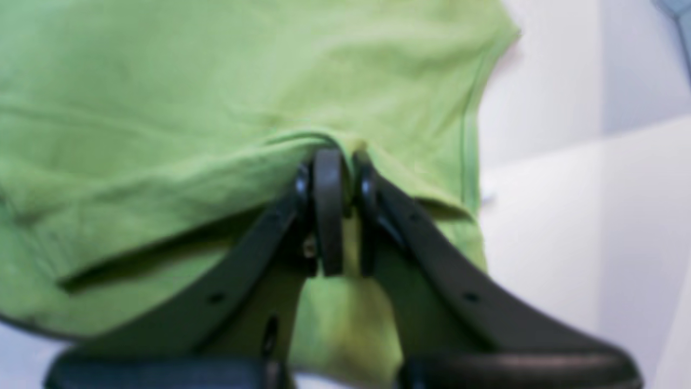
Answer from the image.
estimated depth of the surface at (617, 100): 220 millimeters
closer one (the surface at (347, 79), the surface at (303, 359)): The surface at (303, 359)
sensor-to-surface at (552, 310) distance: 172 millimeters
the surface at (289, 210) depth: 88 millimeters
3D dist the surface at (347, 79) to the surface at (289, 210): 114 millimeters
